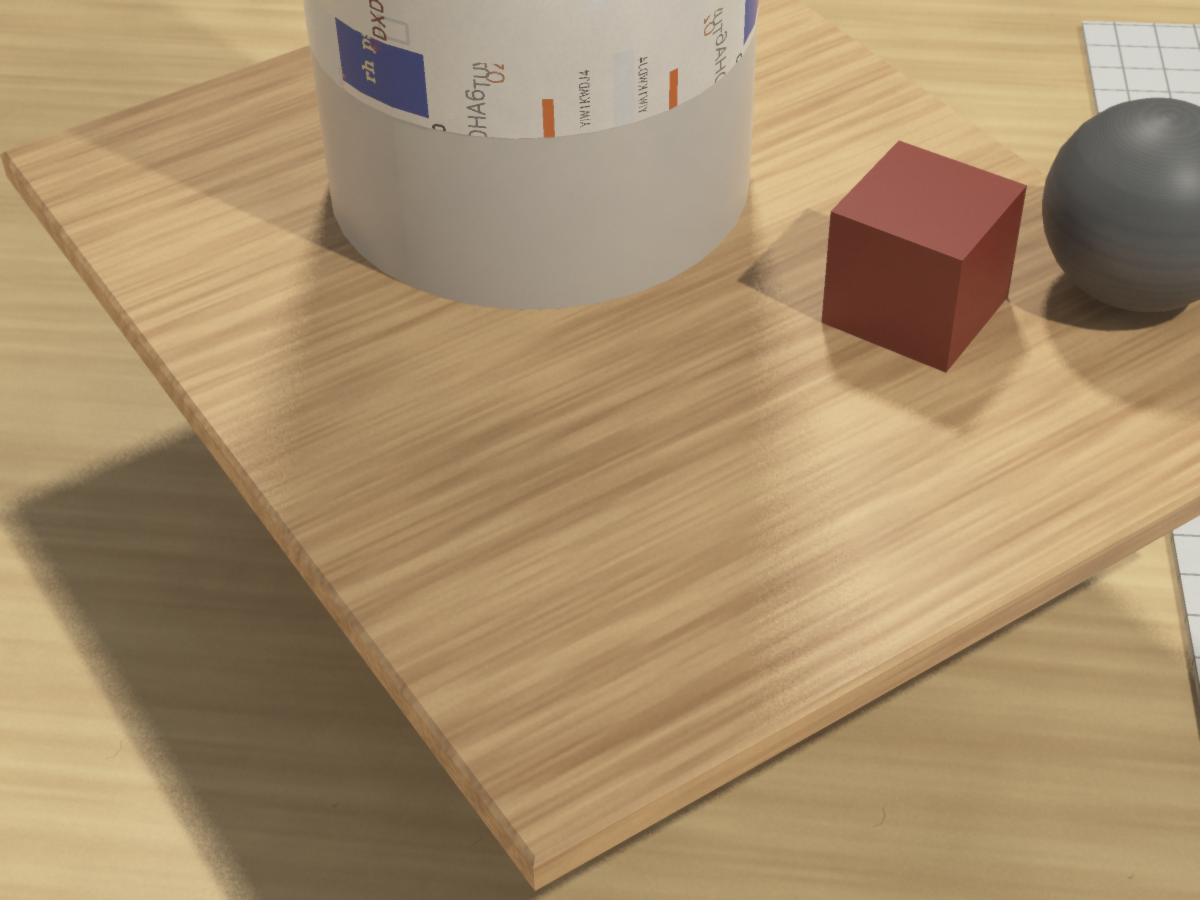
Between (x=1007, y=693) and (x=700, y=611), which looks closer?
(x=700, y=611)

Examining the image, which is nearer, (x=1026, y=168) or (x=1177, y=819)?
(x=1177, y=819)

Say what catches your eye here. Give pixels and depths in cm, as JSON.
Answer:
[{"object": "ball", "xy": [1129, 205], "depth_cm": 34.4}]

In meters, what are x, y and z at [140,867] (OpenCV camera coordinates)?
(-0.087, 0.079, 0.367)

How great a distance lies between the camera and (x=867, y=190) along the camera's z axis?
35.5cm

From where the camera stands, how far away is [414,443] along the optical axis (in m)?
0.347

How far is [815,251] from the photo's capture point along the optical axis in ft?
1.263

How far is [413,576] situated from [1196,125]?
16.1 cm

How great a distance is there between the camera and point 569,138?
34.7cm

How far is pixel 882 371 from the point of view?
1.178 ft

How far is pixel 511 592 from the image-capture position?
321 mm

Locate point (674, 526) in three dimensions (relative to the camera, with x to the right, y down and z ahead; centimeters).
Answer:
(1.3, 1.3, 33.1)

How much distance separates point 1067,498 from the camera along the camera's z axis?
334mm

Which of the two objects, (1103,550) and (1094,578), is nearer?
(1103,550)

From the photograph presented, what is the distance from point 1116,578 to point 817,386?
0.101 m

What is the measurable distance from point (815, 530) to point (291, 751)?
0.402ft

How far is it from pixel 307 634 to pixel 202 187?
9.7cm

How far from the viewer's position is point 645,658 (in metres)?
0.310
